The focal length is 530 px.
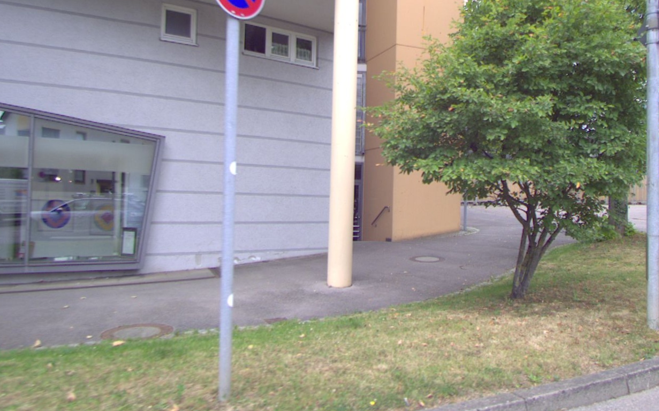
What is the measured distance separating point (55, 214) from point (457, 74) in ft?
32.5

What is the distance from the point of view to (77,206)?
1200 centimetres

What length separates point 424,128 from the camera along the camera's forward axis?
19.3ft

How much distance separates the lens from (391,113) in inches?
265

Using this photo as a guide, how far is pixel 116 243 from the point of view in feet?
33.3

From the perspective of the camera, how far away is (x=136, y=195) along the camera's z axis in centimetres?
1008

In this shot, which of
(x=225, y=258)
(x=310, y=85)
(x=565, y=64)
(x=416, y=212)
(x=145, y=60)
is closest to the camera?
(x=565, y=64)

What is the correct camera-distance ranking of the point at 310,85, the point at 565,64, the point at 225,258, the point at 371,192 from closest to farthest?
1. the point at 565,64
2. the point at 225,258
3. the point at 310,85
4. the point at 371,192

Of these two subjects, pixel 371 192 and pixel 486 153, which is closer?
pixel 486 153

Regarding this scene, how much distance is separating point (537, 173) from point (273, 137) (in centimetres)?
703

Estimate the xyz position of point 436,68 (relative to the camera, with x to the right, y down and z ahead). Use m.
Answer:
(1.16, -1.43, 5.65)

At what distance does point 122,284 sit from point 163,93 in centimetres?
358

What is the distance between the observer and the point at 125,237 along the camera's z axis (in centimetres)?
996

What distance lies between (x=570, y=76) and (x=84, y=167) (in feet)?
25.9

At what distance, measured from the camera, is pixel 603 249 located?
970cm

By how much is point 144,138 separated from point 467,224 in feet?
29.8

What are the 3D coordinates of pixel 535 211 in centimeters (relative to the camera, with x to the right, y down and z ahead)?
(247, 7, 625)

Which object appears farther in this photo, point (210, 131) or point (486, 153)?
point (210, 131)

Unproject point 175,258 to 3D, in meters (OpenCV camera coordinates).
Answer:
(-2.95, 0.99, 10.45)

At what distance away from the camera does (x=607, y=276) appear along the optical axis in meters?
7.25

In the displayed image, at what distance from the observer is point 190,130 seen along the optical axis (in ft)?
34.5

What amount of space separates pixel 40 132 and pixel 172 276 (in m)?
3.30

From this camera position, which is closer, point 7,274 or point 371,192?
point 7,274
